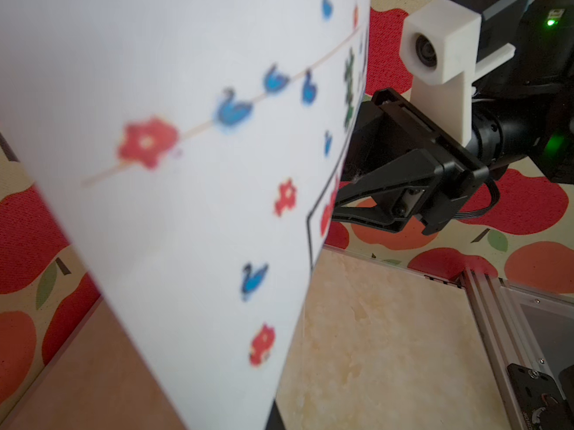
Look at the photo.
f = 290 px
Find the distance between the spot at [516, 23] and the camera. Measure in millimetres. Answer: Roughly 168 mm from the viewpoint.
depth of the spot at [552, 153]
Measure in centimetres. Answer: Estimated at 24.4 cm.
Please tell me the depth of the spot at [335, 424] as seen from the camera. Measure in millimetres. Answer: The depth is 459 mm.
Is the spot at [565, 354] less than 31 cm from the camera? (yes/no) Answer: No
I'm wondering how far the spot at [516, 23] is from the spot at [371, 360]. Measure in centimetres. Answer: It comes to 50.3 cm.
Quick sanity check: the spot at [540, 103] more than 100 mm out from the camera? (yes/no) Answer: Yes
